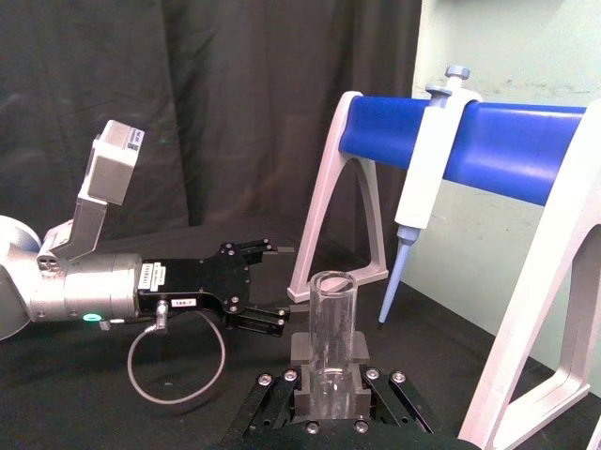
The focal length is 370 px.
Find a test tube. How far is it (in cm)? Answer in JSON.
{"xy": [332, 307], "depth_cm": 13.4}
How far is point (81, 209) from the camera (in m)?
0.25
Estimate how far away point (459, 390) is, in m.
0.38
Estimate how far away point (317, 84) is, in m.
0.77
